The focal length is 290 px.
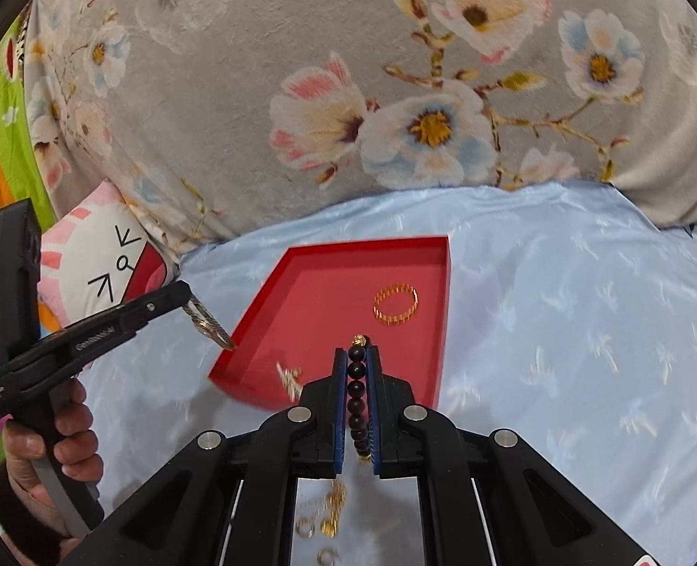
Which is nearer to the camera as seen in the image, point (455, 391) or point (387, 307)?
point (455, 391)

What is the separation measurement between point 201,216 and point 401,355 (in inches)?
21.32

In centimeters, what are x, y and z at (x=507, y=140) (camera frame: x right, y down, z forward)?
(25.4, -23.0, 37.8)

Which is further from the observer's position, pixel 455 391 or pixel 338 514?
pixel 455 391

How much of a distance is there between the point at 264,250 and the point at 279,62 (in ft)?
1.102

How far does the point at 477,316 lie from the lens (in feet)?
1.000

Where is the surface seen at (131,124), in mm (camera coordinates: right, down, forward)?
(-445, -323, 404)

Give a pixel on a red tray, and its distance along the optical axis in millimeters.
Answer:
(318,294), 421 millimeters

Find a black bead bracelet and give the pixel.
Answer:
(357, 393)

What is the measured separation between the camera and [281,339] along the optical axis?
0.377m

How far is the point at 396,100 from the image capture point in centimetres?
36.4

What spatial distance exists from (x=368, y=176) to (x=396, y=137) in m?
0.094

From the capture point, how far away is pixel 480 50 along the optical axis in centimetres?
27.0

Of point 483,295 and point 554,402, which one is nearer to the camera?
point 554,402

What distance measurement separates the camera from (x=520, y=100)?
313 millimetres

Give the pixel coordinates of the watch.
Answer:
[209,326]

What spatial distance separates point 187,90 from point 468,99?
1.490ft

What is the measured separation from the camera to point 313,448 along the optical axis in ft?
0.216

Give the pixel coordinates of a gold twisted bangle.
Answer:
(396, 307)

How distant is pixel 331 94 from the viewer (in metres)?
0.370

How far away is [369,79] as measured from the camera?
34.2 cm
